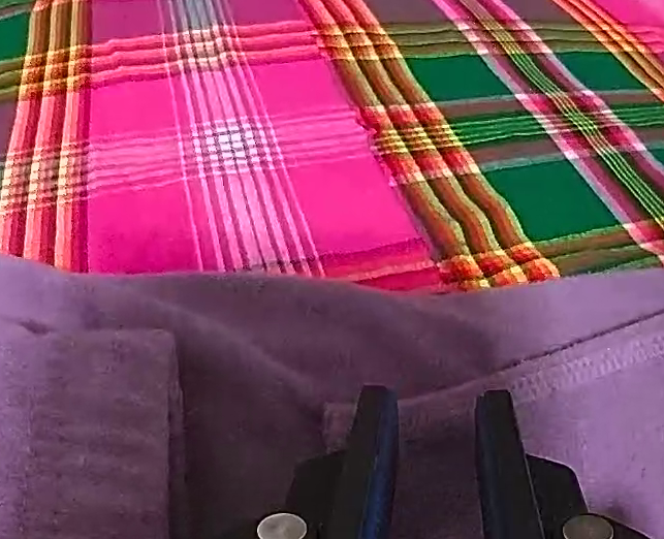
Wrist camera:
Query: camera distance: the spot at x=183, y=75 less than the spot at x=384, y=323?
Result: No.
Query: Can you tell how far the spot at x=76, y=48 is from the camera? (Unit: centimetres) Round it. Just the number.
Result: 25
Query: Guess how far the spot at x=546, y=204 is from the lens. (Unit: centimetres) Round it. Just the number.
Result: 20
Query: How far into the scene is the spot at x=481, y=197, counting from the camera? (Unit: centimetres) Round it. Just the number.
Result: 20
